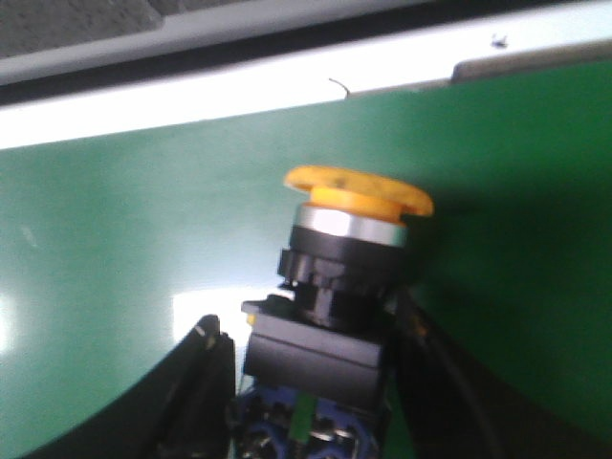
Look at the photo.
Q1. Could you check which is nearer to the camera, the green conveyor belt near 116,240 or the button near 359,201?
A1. The button

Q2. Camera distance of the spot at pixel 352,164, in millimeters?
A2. Approx. 148 mm

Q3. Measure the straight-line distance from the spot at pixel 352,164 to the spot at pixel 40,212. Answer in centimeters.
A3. Approx. 11.1 cm

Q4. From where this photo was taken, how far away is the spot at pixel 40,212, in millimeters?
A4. Approx. 168 mm

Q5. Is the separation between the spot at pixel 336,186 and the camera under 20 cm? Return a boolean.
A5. True

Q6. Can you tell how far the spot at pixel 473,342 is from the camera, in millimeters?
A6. Approx. 137 mm

